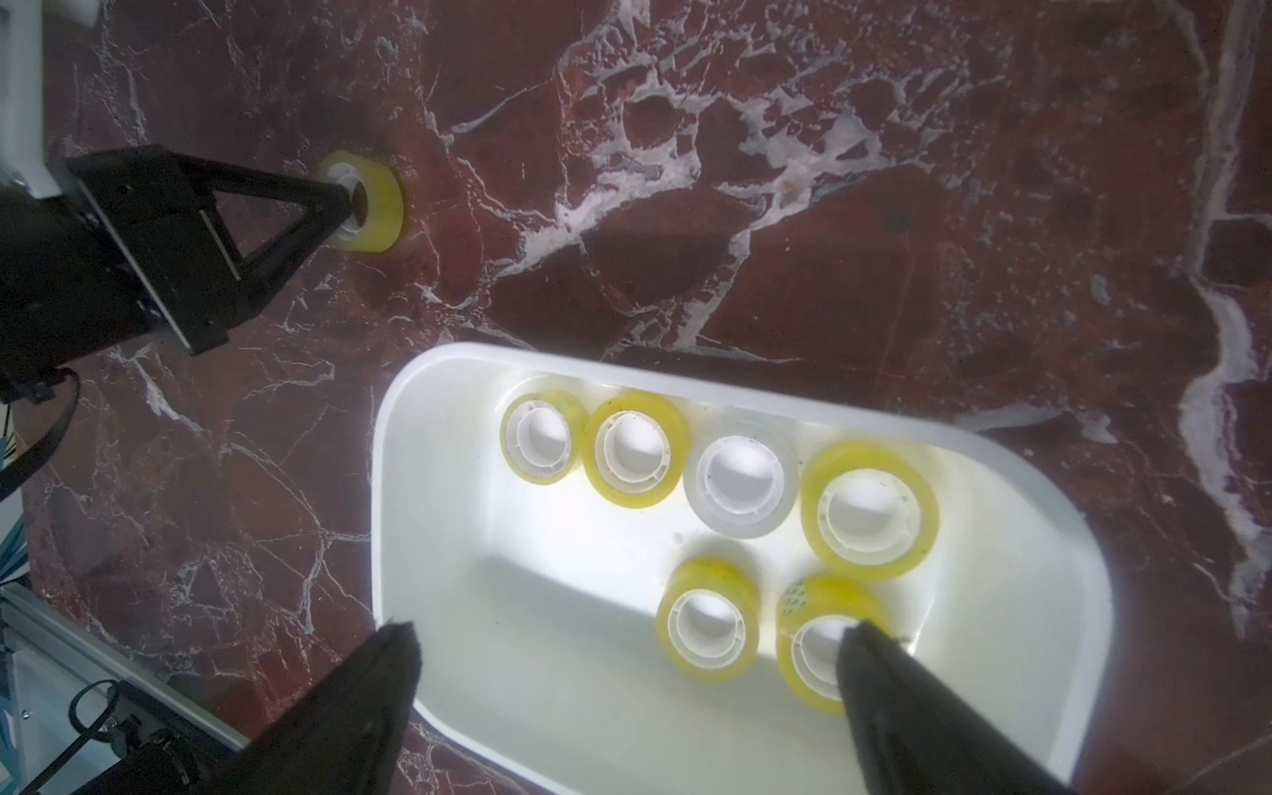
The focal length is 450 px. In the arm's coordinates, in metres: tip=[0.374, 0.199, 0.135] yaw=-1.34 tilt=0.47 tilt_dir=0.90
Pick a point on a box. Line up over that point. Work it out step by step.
Box: pixel (392, 440)
Spot straight below the gripper: (699, 494)
Error right in the picture: about -0.122 m
Error up in the picture: about 0.023 m
Picture right, in the arm's axes = (cos(yaw), sin(yaw)) = (cos(-1.34), sin(-1.34)) = (0.229, -0.973)
Picture up, in the arm's axes = (-sin(yaw), cos(yaw)) = (0.973, 0.229)
Move = error right * picture right + error up * picture up = -0.122 * (0.229, -0.973) + 0.023 * (0.973, 0.229) = (-0.006, 0.124) m
New position = tip + move = (0.374, 0.199) + (-0.006, 0.124) = (0.368, 0.323) m
Length of the move = sqrt((-0.006)^2 + 0.124^2) = 0.124 m
Lined up before the move (within 0.02 m)? 0.124 >= 0.02, so no
